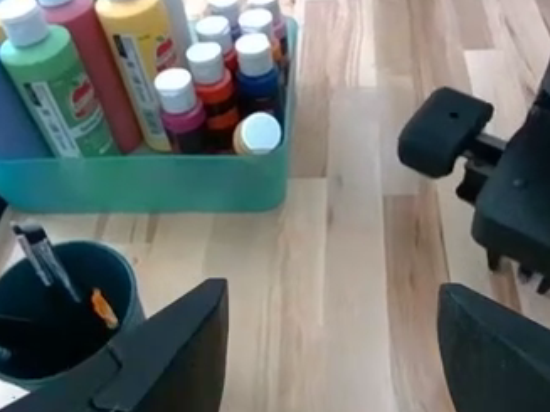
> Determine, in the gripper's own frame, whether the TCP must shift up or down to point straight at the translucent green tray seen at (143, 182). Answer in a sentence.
Go down.
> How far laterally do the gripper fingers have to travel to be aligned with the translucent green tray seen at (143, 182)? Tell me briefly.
Something like 12.1 cm to the left.
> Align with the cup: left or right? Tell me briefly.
Left!
